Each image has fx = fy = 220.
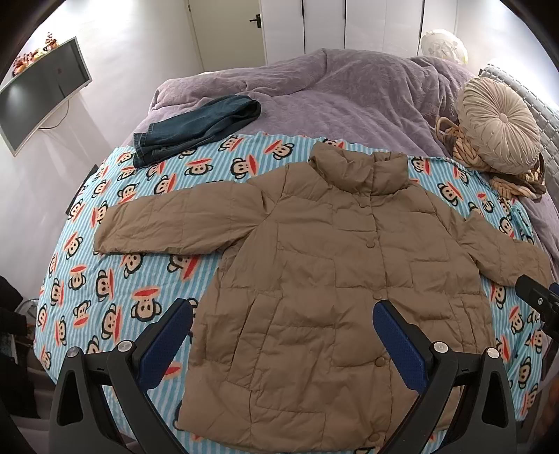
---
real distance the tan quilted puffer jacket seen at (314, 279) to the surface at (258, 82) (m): 0.84
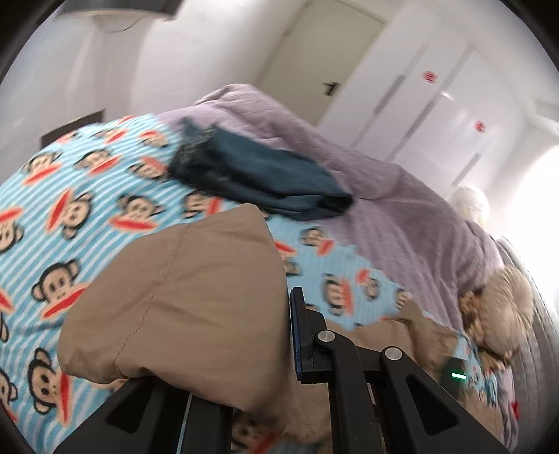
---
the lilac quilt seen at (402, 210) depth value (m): 0.80
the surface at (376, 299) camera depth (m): 0.41
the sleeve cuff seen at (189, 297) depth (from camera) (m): 0.09
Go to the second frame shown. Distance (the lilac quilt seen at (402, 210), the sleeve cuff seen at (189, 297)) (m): 0.91
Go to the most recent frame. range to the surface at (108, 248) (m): 0.20
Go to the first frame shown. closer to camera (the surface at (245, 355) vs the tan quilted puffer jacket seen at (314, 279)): surface at (245, 355)
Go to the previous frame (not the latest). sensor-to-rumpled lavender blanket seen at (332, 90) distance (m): 0.75
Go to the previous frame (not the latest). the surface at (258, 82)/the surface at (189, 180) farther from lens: surface at (258, 82)
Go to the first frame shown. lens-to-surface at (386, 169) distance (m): 0.43
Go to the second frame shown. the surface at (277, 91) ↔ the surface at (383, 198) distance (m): 2.09
